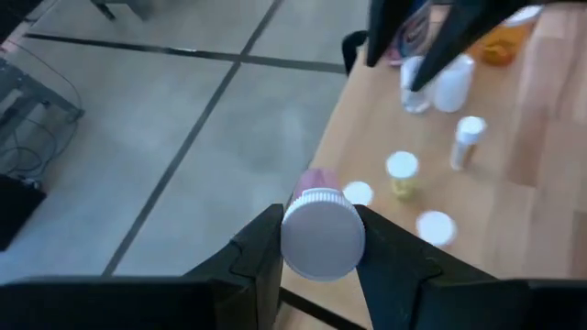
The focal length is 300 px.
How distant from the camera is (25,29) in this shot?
12.472 ft

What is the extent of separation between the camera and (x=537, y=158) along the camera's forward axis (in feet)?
1.387

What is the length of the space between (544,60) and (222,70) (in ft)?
6.633

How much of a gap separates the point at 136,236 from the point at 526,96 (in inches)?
73.59

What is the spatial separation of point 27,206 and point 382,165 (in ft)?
8.951

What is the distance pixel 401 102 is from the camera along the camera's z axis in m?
0.365

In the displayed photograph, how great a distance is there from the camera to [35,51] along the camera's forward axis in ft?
11.462

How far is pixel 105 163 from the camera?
2.121 metres

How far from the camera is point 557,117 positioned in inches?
17.29

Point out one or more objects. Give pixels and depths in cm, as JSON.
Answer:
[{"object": "white-capped pink bottle", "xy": [320, 228], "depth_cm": 8.8}]

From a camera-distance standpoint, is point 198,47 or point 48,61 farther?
point 48,61

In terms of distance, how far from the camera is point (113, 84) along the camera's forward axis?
259.9 centimetres

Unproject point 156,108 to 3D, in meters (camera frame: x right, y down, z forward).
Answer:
(-1.050, -0.446, 2.233)

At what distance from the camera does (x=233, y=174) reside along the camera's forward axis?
5.540 feet

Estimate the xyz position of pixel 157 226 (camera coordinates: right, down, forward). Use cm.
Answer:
(-79.2, 34.0, 169.7)

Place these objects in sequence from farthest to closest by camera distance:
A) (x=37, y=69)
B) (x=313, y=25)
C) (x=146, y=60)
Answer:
(x=37, y=69)
(x=146, y=60)
(x=313, y=25)

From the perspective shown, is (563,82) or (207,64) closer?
(563,82)

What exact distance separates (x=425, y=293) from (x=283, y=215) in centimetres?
4.6
